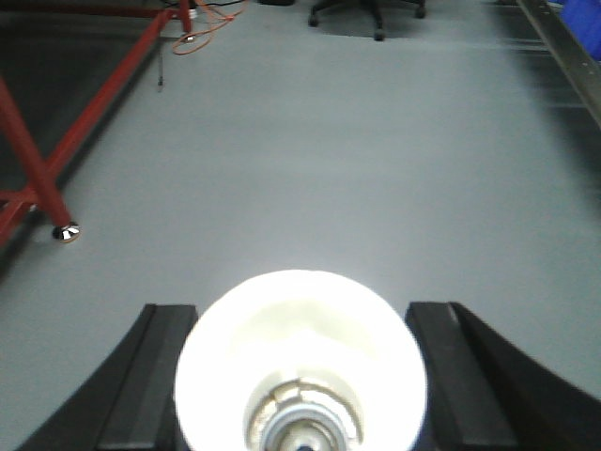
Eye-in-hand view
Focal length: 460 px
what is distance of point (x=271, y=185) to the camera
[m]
The camera is 1.65 metres from point (x=271, y=185).
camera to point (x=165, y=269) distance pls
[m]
About 1.32 metres from the camera.
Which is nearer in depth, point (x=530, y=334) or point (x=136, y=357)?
Point (x=136, y=357), I think.
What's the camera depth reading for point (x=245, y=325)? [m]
About 0.11 metres.
